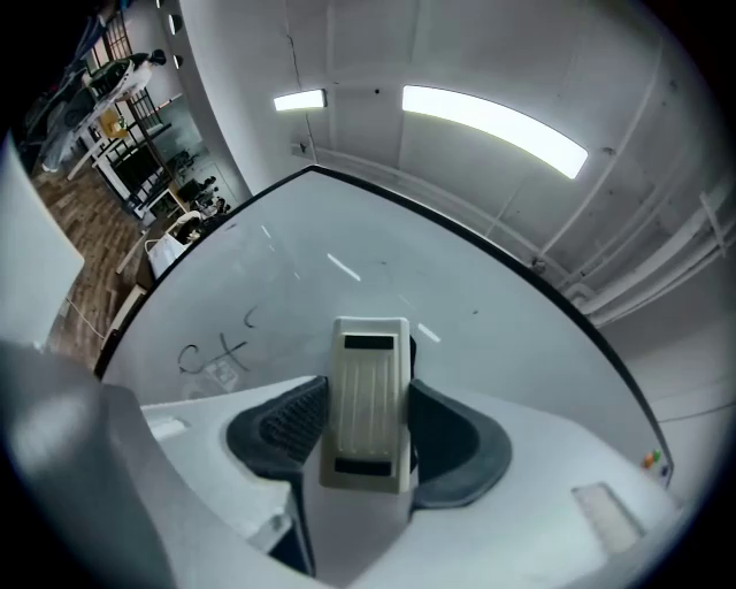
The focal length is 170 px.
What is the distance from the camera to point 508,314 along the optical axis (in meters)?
0.144

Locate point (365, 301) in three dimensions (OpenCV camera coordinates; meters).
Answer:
(-0.003, 0.009, 0.159)

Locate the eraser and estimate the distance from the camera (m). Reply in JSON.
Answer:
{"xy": [368, 402], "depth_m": 0.091}

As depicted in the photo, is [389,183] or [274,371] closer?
[274,371]

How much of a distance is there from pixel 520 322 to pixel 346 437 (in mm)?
180

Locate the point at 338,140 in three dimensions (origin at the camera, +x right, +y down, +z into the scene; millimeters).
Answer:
(-498, -2530, 2336)

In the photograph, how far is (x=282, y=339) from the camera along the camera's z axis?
0.144 metres

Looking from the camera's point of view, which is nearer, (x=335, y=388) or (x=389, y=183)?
(x=335, y=388)

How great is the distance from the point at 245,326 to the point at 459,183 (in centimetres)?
223.2

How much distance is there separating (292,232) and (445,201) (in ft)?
7.380

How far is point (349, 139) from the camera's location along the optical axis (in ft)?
7.214

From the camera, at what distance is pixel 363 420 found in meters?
0.087

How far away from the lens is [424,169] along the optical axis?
1.796 metres

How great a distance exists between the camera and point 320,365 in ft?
0.435

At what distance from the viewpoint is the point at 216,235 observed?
0.237m

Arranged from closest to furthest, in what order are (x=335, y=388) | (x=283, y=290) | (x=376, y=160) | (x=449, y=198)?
(x=335, y=388) → (x=283, y=290) → (x=449, y=198) → (x=376, y=160)

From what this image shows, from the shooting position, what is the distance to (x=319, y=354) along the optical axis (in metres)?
0.137

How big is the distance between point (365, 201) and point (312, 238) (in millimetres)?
99
